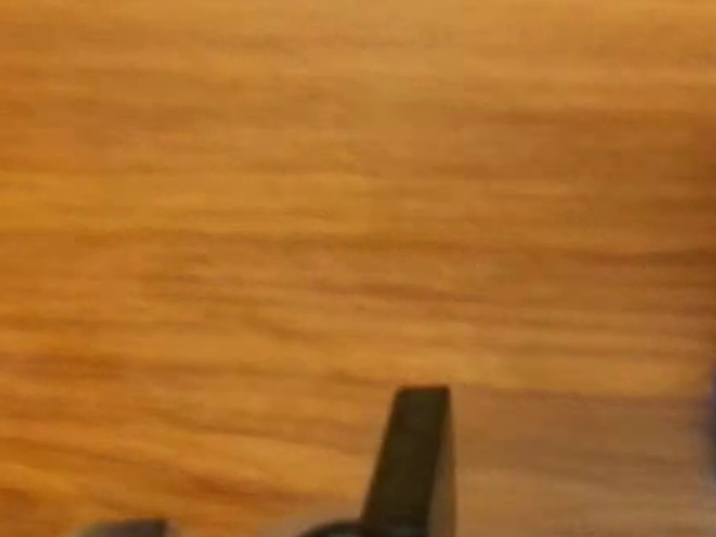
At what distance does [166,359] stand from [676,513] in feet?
0.350

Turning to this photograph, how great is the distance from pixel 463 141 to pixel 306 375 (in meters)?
0.057

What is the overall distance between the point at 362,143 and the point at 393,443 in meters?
0.098

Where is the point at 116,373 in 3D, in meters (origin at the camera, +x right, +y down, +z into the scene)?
(-0.047, 0.021, 0.249)

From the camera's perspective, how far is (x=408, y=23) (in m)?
0.218

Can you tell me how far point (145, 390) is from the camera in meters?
0.249

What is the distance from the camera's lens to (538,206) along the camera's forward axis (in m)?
0.222

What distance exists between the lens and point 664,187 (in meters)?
0.216

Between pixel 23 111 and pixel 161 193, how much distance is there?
29mm

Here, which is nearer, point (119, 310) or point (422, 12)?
point (422, 12)

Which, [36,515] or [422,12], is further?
[36,515]

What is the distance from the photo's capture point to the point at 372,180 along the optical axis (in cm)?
22.7

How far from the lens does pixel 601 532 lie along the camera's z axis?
23.8 centimetres

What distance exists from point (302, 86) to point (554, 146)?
48 mm

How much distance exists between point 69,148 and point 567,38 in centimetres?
9.6

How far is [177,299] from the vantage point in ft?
0.793

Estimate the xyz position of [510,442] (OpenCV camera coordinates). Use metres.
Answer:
(0.031, 0.035, 0.236)

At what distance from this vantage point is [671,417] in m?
0.228

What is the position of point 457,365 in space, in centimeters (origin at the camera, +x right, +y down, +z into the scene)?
(2.0, 1.9, 23.4)

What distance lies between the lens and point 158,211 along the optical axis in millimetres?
238
